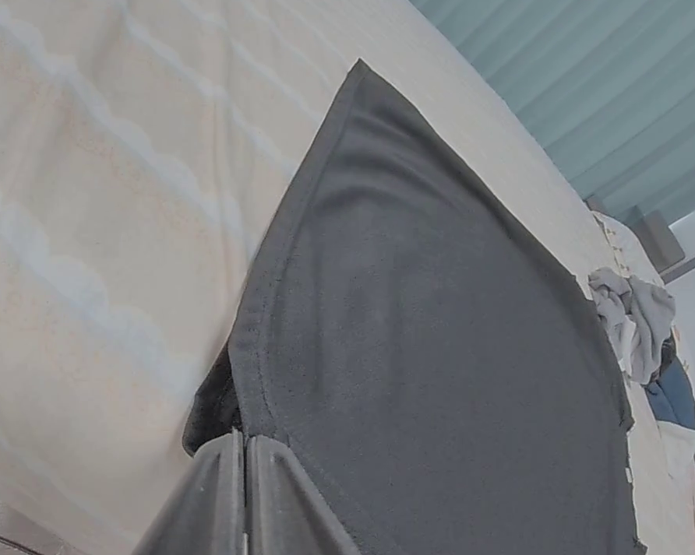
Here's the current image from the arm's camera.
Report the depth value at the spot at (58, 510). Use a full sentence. In camera coordinates, the spot at (58, 510) has a depth of 0.144 m.
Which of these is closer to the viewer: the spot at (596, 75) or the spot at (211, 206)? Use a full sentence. Of the spot at (211, 206) and the spot at (596, 75), the one nearer the lens is the spot at (211, 206).
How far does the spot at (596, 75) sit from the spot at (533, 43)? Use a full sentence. The vector from the spot at (533, 43) to the spot at (596, 75) has a length of 0.304 m.
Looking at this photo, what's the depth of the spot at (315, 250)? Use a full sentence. The spot at (315, 250) lies at roughly 0.218 m from the camera.
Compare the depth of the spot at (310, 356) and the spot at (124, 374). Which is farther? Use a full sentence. Between the spot at (310, 356) and the spot at (124, 374), the object deeper in the scene is the spot at (310, 356).
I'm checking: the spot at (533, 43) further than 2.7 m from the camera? no
